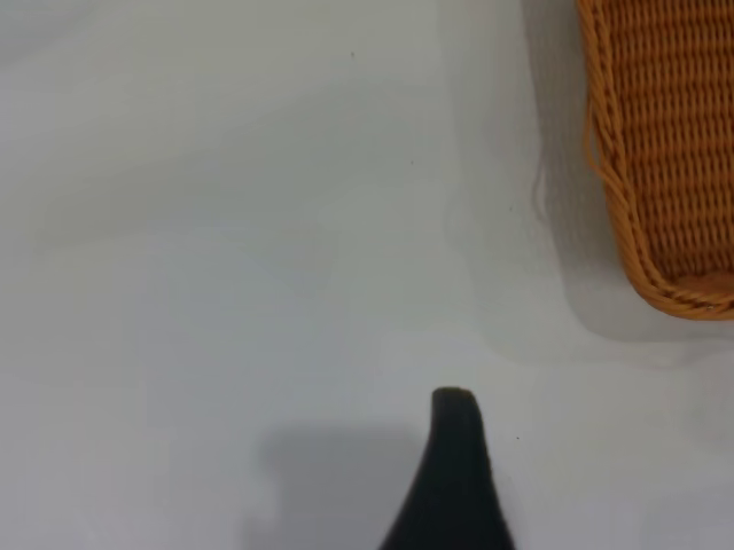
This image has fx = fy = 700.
Of the spot at pixel (12, 179) and the spot at pixel (618, 172), the more distant from the viewpoint is the spot at pixel (12, 179).
The camera is separated from the spot at pixel (502, 46) by 20.8 in.
The spot at pixel (462, 320) lies at roughly 18.9 in from the camera.
The estimated depth of the spot at pixel (547, 507) from the camera is 17.7 in.
The spot at pixel (94, 163) appears at a camera distance of 20.2 in.
The range from the camera to the spot at pixel (314, 468) is 18.0 in.
